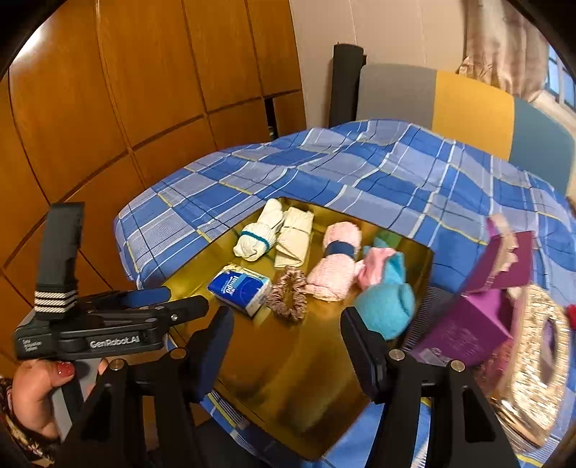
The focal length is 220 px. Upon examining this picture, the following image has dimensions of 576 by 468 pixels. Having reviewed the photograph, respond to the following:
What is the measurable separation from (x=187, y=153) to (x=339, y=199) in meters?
0.771

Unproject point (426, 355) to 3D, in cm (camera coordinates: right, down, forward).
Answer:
(14.5, 10.6, 17.7)

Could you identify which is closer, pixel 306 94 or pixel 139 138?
pixel 139 138

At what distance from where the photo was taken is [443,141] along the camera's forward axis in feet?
1.773

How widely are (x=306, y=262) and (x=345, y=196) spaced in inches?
7.84

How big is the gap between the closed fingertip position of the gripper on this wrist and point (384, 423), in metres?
0.091

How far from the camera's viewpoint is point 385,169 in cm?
53.0

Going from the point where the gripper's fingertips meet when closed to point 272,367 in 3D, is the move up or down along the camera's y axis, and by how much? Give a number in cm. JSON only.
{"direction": "down", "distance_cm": 9.2}

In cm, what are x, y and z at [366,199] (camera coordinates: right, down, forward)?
(16.2, -10.6, 41.8)

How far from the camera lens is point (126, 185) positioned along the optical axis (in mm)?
686

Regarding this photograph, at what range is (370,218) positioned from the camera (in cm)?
38.2

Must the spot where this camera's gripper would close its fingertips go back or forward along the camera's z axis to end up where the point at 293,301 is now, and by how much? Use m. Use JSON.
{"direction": "forward", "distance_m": 0.135}

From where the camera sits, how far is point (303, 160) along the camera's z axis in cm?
61.6

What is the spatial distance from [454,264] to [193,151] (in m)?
1.032

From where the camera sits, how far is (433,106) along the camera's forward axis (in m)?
0.623

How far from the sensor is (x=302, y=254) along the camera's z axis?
31.0 centimetres

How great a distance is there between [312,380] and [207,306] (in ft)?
0.445

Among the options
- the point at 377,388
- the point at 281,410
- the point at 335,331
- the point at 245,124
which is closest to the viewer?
the point at 377,388

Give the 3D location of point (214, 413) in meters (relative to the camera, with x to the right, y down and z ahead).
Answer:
(-0.088, 0.196, 0.207)

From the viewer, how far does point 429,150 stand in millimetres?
524

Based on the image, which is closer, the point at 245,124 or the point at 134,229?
the point at 134,229

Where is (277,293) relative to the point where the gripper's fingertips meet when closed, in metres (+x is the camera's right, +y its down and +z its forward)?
(-0.012, 0.014, 0.142)

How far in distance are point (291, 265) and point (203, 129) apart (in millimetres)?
892

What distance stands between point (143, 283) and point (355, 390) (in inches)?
15.48

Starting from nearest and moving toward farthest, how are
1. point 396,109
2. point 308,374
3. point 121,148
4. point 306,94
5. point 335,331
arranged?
point 308,374
point 335,331
point 121,148
point 396,109
point 306,94

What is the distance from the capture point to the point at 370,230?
303 mm

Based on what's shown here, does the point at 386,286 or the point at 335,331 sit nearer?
the point at 386,286
